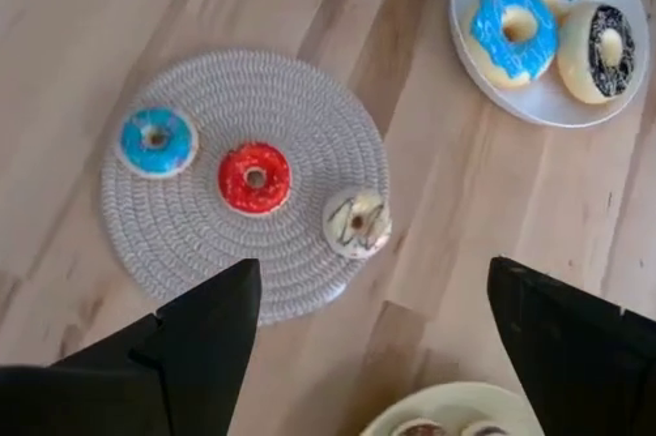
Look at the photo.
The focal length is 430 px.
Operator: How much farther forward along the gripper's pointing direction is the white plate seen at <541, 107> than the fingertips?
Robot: About 0.261 m, forward only.
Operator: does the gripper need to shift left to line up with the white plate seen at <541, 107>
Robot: No.
